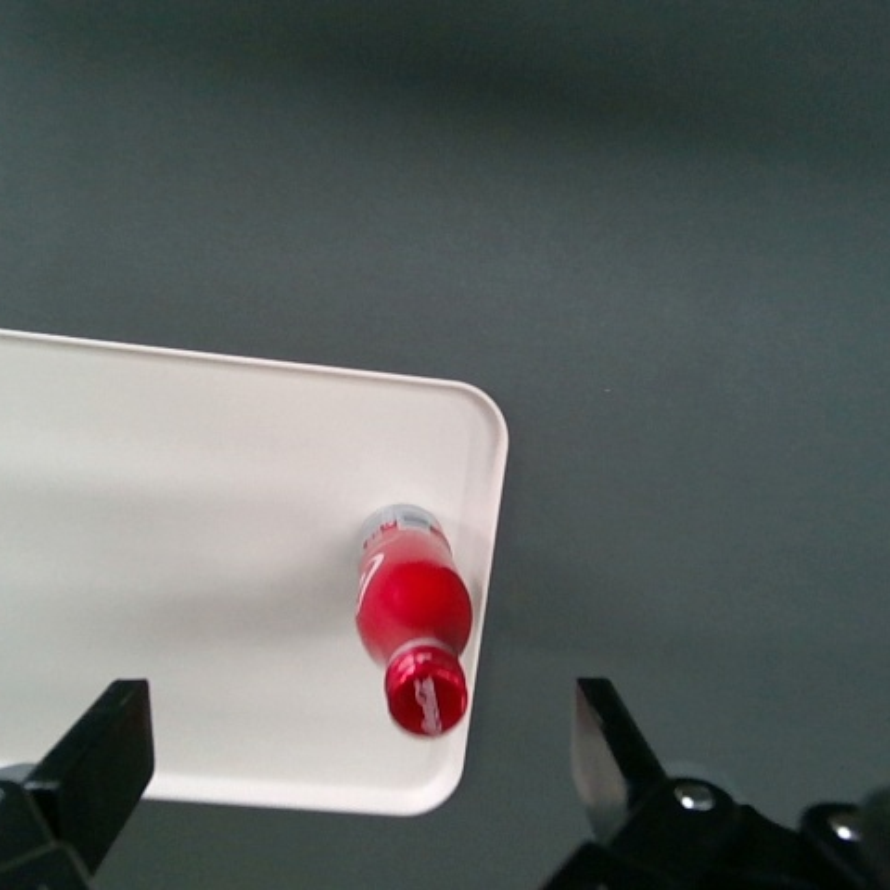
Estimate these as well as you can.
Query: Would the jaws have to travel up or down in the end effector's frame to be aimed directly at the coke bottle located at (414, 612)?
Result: down
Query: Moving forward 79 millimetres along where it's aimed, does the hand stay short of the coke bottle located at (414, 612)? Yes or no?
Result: yes
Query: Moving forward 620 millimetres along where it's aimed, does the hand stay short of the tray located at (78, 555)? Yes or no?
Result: no
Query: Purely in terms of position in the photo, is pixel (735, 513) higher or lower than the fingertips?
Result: higher
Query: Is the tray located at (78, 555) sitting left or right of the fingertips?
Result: left
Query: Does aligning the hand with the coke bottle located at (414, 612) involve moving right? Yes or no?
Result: yes
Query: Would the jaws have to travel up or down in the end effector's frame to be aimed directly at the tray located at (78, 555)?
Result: down
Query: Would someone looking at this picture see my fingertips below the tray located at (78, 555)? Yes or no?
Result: yes
